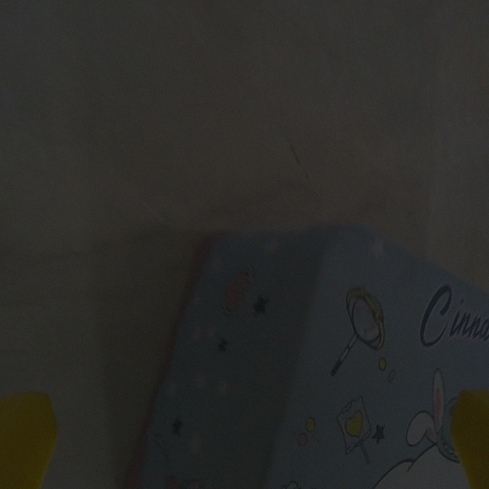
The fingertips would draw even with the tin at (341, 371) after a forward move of 21 millimetres.
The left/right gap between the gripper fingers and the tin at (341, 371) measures 24 millimetres right.
